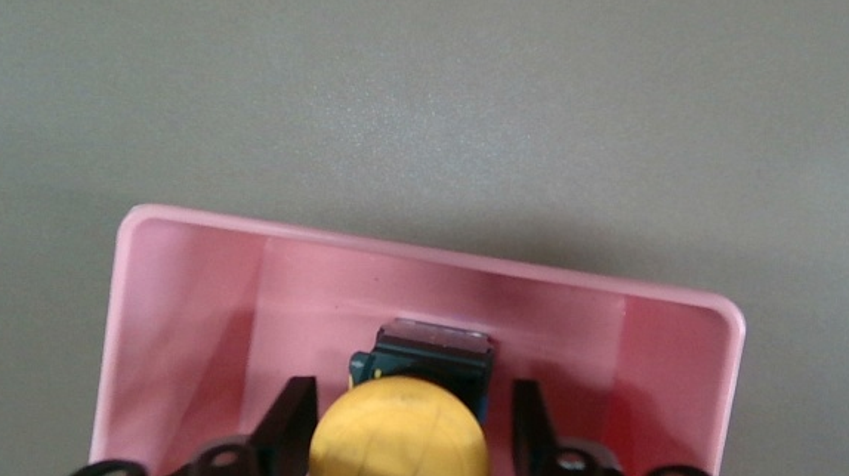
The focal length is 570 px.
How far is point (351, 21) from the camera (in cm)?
19.8
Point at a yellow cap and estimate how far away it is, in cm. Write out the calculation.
Pixel: (398, 466)
Opposite edges: (309, 465), (487, 465)
Size in the image = 487 - 309 = 178 px
Real size ≈ 3.7 cm
Depth = focal length * real size / size in the image = 570 * 3.7 / 178 = 11.8 cm
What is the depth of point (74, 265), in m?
0.205
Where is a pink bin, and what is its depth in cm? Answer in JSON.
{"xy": [231, 306], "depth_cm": 18.1}
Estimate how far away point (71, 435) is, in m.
0.206
